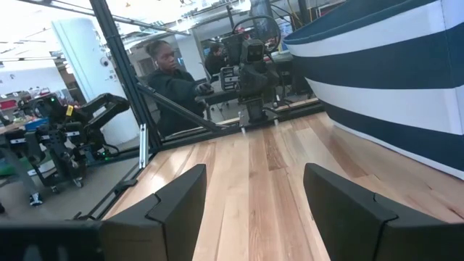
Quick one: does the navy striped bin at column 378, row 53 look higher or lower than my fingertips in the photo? higher
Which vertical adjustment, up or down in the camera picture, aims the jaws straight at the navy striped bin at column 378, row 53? up
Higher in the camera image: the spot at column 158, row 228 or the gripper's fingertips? the gripper's fingertips
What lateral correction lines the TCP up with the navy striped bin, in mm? right by 176 mm
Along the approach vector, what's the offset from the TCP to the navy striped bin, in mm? approx. 222 mm
